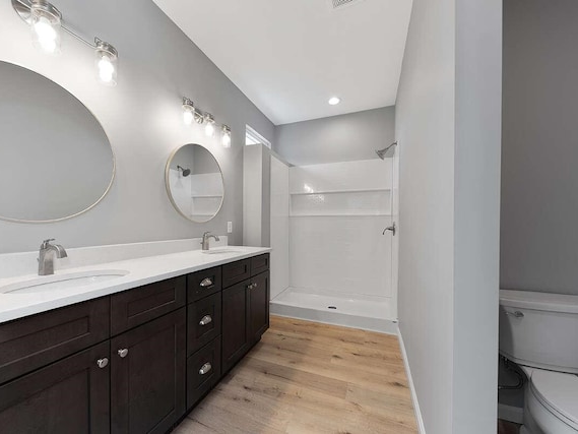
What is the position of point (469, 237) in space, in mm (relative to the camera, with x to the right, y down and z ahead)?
(564, 64, 750)

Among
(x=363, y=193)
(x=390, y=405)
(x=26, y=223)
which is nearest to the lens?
(x=26, y=223)

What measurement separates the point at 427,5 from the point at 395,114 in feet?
5.92

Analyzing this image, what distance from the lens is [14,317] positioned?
23.5 inches

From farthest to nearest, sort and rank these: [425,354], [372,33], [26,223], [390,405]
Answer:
1. [372,33]
2. [390,405]
3. [425,354]
4. [26,223]

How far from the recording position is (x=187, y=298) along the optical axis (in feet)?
3.88

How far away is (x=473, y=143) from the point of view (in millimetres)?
741

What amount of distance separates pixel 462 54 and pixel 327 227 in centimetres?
263

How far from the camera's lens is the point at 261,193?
8.52 feet

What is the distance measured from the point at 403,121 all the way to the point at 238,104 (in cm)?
172

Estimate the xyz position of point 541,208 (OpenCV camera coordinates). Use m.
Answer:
(1.35, -0.04, 1.29)

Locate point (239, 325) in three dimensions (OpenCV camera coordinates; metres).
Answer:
(-0.37, 0.80, 1.68)

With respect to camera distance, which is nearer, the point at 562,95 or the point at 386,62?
the point at 562,95

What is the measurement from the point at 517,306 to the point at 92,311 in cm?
184

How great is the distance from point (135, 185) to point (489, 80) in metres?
1.77

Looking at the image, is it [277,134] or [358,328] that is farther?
[277,134]

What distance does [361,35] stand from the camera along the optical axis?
186cm

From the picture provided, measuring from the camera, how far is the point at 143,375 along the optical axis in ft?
3.12

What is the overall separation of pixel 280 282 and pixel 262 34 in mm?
2655

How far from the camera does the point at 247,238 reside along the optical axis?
265cm

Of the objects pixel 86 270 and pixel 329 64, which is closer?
pixel 86 270

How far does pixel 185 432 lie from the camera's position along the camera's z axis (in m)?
1.17

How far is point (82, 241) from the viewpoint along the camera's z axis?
118cm
